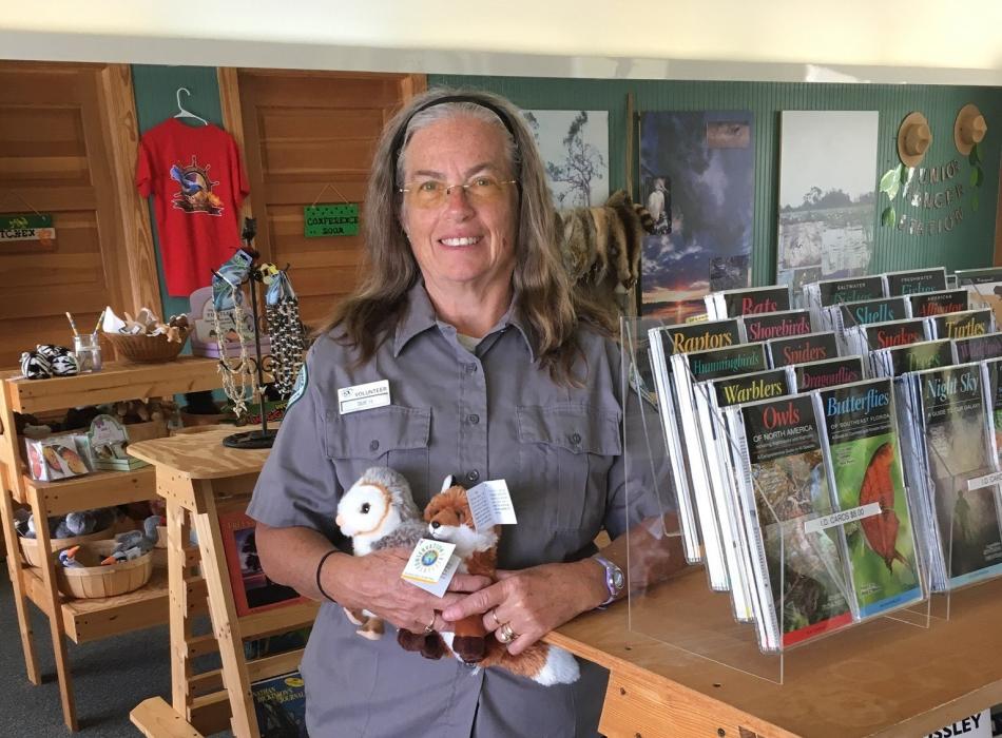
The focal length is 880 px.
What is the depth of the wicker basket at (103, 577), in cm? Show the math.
Edge pixels: (56, 573), (153, 562)
Real span: about 31.6 cm
Span in pixels = sqrt((153 - 56)^2 + (573 - 562)^2) = 98 px
Depth = focal length * real span / span in pixels = 880 * 31.6 / 98 = 283.8 cm
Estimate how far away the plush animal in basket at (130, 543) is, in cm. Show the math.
Edge pixels: (100, 563), (159, 527)
Real span: about 23.2 cm
Span in pixels = sqrt((159 - 100)^2 + (563 - 527)^2) = 69 px
Depth = focal length * real span / span in pixels = 880 * 23.2 / 69 = 295.9 cm
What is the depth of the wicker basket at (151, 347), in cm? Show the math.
Edge pixels: (105, 336), (187, 336)
Real span: about 27.0 cm
Span in pixels = 187 - 105 = 82 px
Depth = focal length * real span / span in pixels = 880 * 27.0 / 82 = 289.8 cm
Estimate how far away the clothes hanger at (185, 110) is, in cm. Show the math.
Edge pixels: (180, 86), (205, 125)
Real span: about 22.6 cm
Span in pixels = sqrt((205 - 180)^2 + (125 - 86)^2) = 46 px
Depth = focal length * real span / span in pixels = 880 * 22.6 / 46 = 432.3 cm
